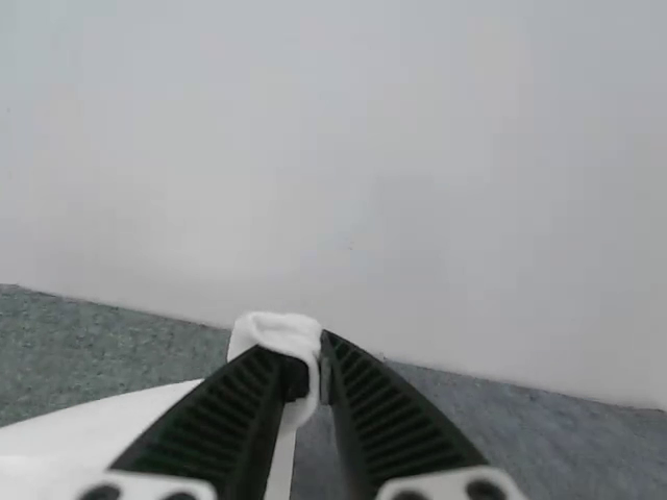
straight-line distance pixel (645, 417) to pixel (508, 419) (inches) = 6
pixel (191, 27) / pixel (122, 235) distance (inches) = 8
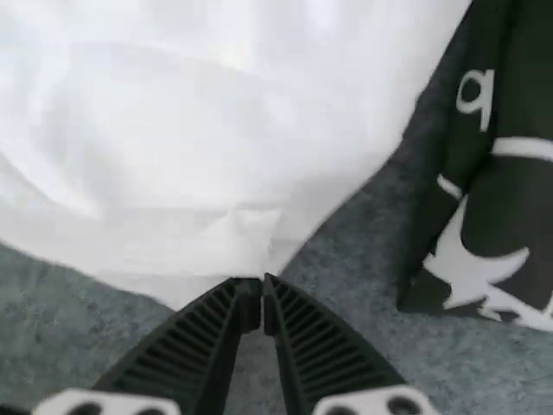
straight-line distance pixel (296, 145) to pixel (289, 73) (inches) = 1
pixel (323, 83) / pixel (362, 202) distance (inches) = 2
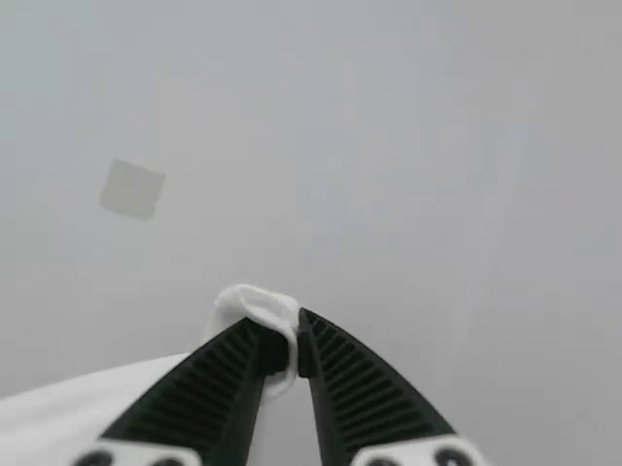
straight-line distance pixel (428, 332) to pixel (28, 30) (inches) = 16
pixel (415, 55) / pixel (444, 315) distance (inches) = 9
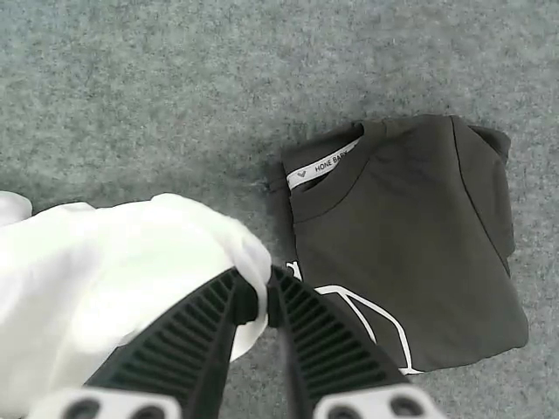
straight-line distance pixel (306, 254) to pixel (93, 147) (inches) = 6
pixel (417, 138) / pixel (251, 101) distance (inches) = 5
